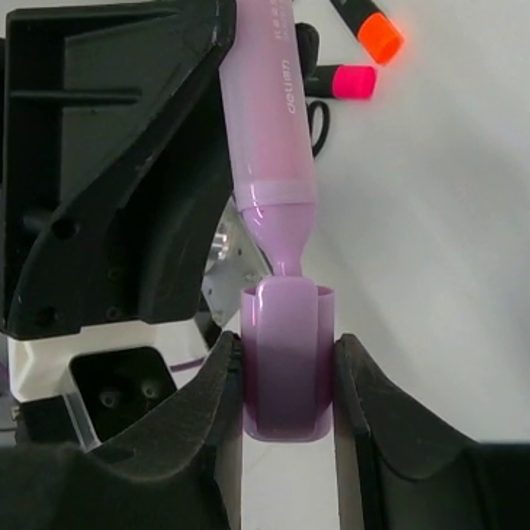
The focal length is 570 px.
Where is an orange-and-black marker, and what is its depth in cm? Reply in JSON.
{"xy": [360, 13], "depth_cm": 44.6}
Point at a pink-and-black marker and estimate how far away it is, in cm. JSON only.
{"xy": [341, 82], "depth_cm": 45.3}
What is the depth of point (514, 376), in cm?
34.9
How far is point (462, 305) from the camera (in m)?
0.379
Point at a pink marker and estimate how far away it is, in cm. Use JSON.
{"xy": [286, 317], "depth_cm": 13.5}
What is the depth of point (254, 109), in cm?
14.0
